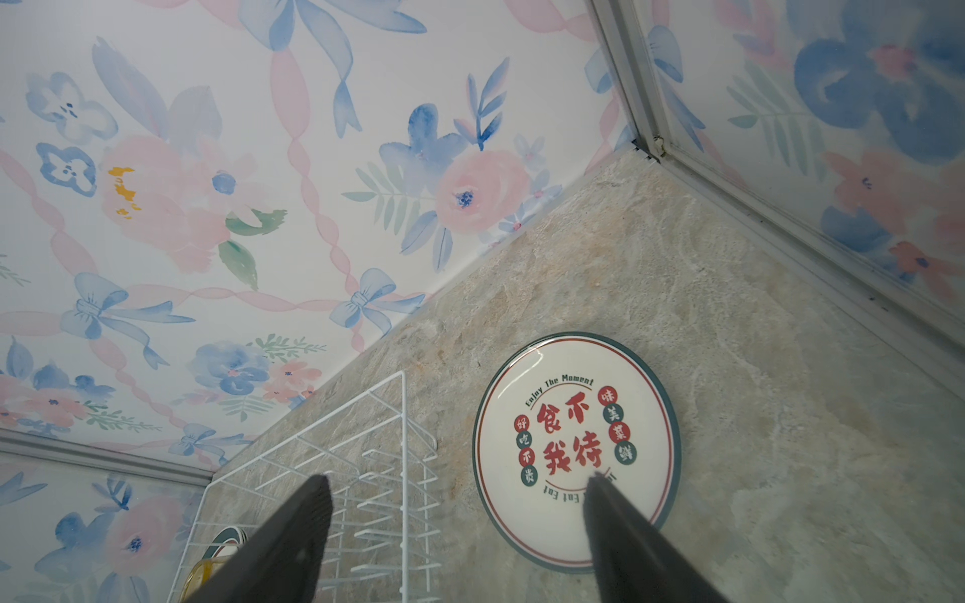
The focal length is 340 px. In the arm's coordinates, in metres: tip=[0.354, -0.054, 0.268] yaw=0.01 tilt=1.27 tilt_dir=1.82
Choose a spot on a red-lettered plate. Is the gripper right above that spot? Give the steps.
Red-lettered plate: pixel (574, 415)
Going straight down, the gripper lands at: (668, 569)
Offset right in the image ≈ -0.039 m
Offset up in the image ≈ 0.117 m
Image right, in the arm's axes = (cos(yaw), sin(yaw)) = (cos(0.01), sin(0.01)) = (1.000, 0.010)
Image up, in the arm's axes = (-sin(yaw), cos(yaw)) = (-0.010, 1.000)
Move = offset right · image right + offset up · image up = -0.039 · (1.000, 0.010) + 0.117 · (-0.010, 1.000) = (-0.040, 0.117) m
Target = tip + move = (0.354, -0.054) + (-0.040, 0.117) = (0.314, 0.063) m
Length of the move = √((-0.040)² + 0.117²) = 0.124 m
Lined up (within 0.02 m)? 0.124 ≥ 0.02, so no
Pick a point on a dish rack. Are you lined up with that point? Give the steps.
Dish rack: pixel (373, 450)
Going straight down, the gripper lands at: (668, 569)
Offset right in the image ≈ -0.336 m
Offset up in the image ≈ 0.150 m
Image right, in the arm's axes = (cos(yaw), sin(yaw)) = (cos(0.01), sin(0.01)) = (1.000, 0.010)
Image up, in the arm's axes = (-sin(yaw), cos(yaw)) = (-0.010, 1.000)
Move = offset right · image right + offset up · image up = -0.336 · (1.000, 0.010) + 0.150 · (-0.010, 1.000) = (-0.338, 0.147) m
Target = tip + move = (0.354, -0.054) + (-0.338, 0.147) = (0.016, 0.093) m
Length of the move = √((-0.338)² + 0.147²) = 0.369 m
Lined up (within 0.02 m)? 0.369 ≥ 0.02, so no
